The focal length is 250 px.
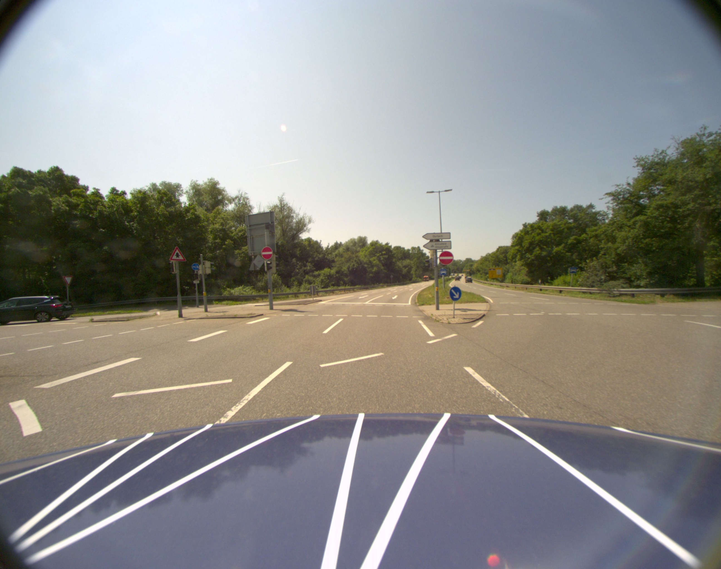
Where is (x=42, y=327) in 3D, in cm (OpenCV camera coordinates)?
(-1631, 205, 1291)

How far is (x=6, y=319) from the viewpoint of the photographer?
46.2ft

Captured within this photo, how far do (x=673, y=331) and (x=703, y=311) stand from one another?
922 centimetres

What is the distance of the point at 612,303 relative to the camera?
17.3 m

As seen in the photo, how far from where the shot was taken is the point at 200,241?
27.1 meters

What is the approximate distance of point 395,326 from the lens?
9.63 meters

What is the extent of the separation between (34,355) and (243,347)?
538 cm

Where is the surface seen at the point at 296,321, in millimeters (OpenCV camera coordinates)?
(-2840, 1502, 10975)

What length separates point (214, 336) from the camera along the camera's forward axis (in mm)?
8199

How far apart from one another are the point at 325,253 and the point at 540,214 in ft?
165

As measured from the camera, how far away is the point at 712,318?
34.0ft

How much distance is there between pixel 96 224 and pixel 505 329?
32109mm

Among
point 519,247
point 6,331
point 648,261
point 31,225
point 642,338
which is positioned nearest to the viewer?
point 642,338

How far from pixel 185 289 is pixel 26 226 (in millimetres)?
13953

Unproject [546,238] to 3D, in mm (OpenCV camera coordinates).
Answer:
(23523, -6258, 32243)

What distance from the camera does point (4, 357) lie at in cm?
642

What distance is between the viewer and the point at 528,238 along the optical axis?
33.6 meters

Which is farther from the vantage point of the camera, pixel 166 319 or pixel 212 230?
pixel 212 230

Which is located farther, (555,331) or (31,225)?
(31,225)

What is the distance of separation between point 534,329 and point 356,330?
19.5ft

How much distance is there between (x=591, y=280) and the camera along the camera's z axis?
21.6 meters

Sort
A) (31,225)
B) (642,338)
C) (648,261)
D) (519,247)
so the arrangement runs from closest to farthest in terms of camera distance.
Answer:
(642,338)
(648,261)
(31,225)
(519,247)

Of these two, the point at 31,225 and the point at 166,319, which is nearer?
the point at 166,319
